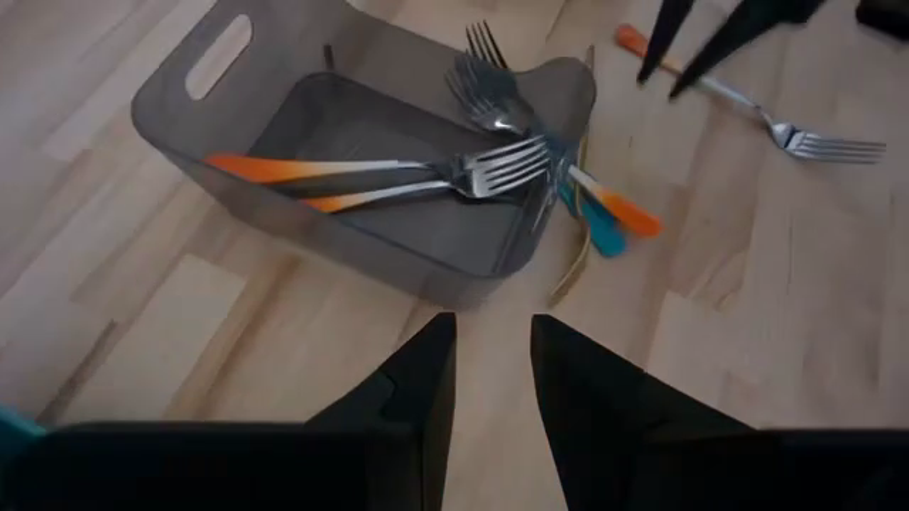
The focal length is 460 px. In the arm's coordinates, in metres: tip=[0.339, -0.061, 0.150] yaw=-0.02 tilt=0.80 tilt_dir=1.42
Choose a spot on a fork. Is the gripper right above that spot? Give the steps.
Fork: pixel (810, 146)
Going straight down, the gripper lands at: (438, 417)
Offset right in the image ≈ 0.279 m
Offset up in the image ≈ 0.197 m
Image right, in the arm's axes = (cos(yaw), sin(yaw)) = (cos(-0.02), sin(-0.02)) = (1.000, -0.020)
Image up, in the arm's axes = (-sin(yaw), cos(yaw)) = (0.020, 1.000)
Move = offset right * image right + offset up * image up = 0.279 * (1.000, -0.020) + 0.197 * (0.020, 1.000) = (0.283, 0.191) m
Target = tip + move = (0.339, -0.061) + (0.283, 0.191) = (0.622, 0.130) m
Length of the move = sqrt(0.283^2 + 0.191^2) = 0.341 m
Lined up (within 0.02 m)? 0.341 >= 0.02, so no
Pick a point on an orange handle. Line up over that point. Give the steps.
Orange handle: pixel (629, 37)
Going straight down, the gripper lands at: (438, 417)
Offset right in the image ≈ 0.146 m
Offset up in the image ≈ 0.287 m
Image right, in the arm's axes = (cos(yaw), sin(yaw)) = (cos(-0.02), sin(-0.02)) = (1.000, -0.020)
Image up, in the arm's axes = (-sin(yaw), cos(yaw)) = (0.020, 1.000)
Move = offset right * image right + offset up * image up = 0.146 * (1.000, -0.020) + 0.287 * (0.020, 1.000) = (0.152, 0.284) m
Target = tip + move = (0.339, -0.061) + (0.152, 0.284) = (0.491, 0.223) m
Length of the move = sqrt(0.152^2 + 0.284^2) = 0.322 m
Lined up before moving (within 0.02 m)? 0.322 >= 0.02, so no
